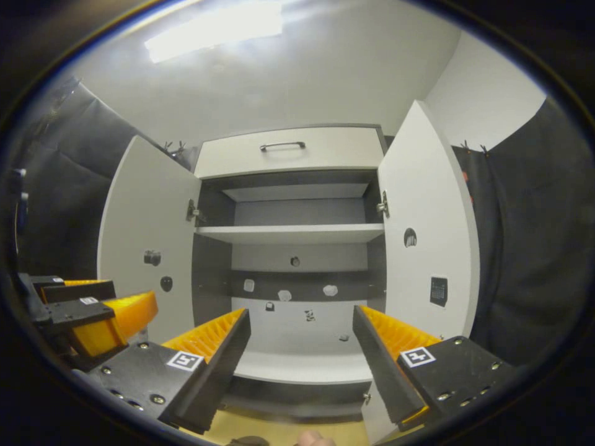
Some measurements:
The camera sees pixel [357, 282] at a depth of 64 centimetres.
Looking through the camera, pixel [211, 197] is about 57 centimetres away.
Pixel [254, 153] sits 49 centimetres from the camera.
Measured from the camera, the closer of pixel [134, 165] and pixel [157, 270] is pixel [134, 165].
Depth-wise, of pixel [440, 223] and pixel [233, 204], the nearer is pixel [440, 223].
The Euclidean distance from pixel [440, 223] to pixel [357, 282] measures 49 centimetres.
